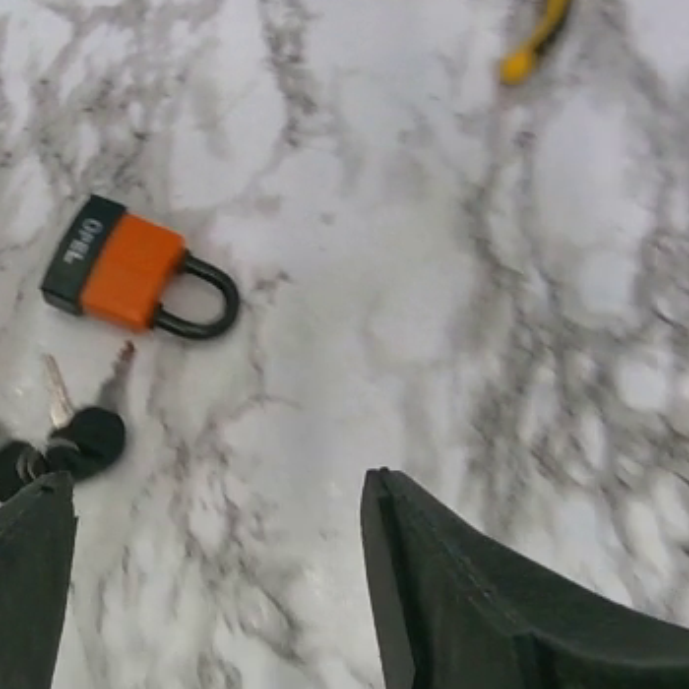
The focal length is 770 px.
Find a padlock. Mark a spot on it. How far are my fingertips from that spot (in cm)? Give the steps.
Where the fingertips would meet: pixel (223, 490), depth ≈ 14.9 cm
Padlock: pixel (115, 264), depth ≈ 29.1 cm
Forward = object depth - fingertip depth = 29.1 - 14.9 = 14.2 cm
Right of the fingertips ≈ -4.6 cm
Down from the fingertips ≈ -6.6 cm
Total distance = sqrt(forward^2 + right^2 + down^2) = sqrt(14.2^2 + (-4.6)^2 + (-6.6)^2) = 16.3 cm
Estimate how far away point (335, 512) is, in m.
0.280
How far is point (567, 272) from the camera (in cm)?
31.4
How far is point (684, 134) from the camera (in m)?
0.338
